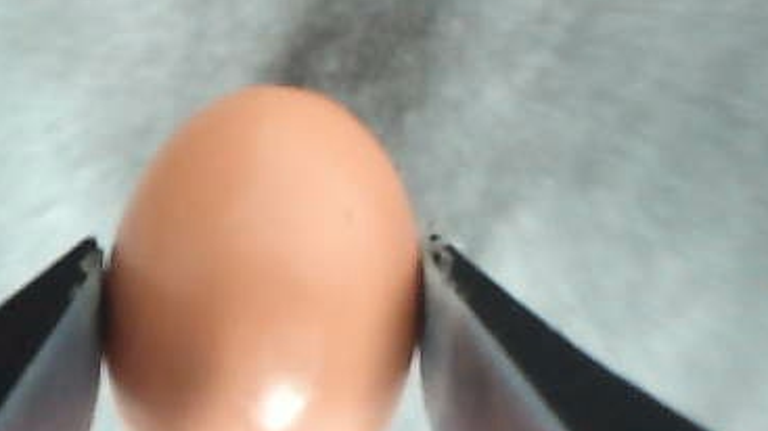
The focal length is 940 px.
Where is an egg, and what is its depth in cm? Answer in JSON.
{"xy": [264, 262], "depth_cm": 10.8}
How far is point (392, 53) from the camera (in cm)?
15.6
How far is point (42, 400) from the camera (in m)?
0.099
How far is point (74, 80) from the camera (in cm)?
16.3
